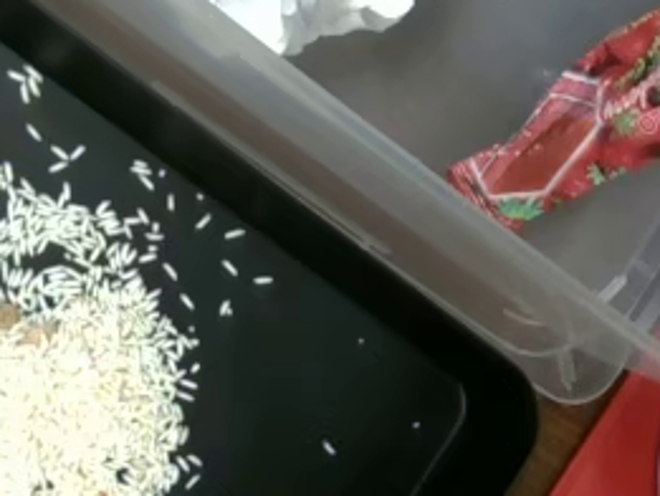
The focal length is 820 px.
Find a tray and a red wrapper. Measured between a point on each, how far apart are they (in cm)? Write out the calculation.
Tray: at (345, 368), depth: about 31.2 cm
Red wrapper: at (648, 99), depth: about 31.9 cm
Offset in the image plane: about 15.8 cm
Depth offset = 31.9 - 31.2 = 0.7 cm
Distance = sqrt(offset in the image plane^2 + depth offset^2) = sqrt(15.8^2 + 0.7^2) = 15.8 cm
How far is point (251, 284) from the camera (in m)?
0.299
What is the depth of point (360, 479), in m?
0.317
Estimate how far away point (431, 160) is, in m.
0.315
